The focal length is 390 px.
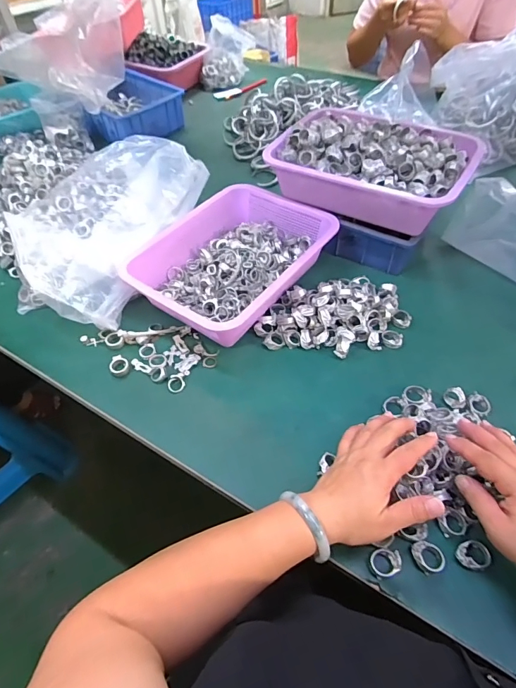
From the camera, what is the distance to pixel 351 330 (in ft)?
1.85

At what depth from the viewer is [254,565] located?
13.01 inches

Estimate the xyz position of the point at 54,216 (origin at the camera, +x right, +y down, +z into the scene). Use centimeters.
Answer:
(-32.2, -20.2, 62.4)

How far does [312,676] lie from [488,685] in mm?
107

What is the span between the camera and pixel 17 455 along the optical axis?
101.5cm

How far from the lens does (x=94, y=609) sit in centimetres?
28.3

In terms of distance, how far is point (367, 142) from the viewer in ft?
1.94

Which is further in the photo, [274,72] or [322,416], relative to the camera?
[274,72]

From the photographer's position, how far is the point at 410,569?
385mm

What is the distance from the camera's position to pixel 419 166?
58.5cm

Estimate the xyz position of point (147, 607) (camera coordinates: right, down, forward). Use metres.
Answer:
(-0.082, 0.196, 0.292)

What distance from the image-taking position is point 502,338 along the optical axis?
564 millimetres

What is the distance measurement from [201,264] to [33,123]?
2.288 ft

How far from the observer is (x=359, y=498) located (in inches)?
14.15

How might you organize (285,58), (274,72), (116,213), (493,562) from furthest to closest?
(285,58) > (274,72) > (116,213) > (493,562)

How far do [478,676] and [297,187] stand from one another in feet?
2.00

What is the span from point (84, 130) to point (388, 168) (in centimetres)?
75.6

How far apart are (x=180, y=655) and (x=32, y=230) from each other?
1.912ft

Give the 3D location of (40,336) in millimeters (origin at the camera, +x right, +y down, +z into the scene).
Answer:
(-325, -11, 589)

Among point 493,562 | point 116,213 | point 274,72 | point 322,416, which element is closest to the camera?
point 493,562

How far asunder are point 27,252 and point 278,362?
0.40 meters

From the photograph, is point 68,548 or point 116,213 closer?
point 116,213

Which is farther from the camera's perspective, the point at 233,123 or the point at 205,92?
the point at 205,92
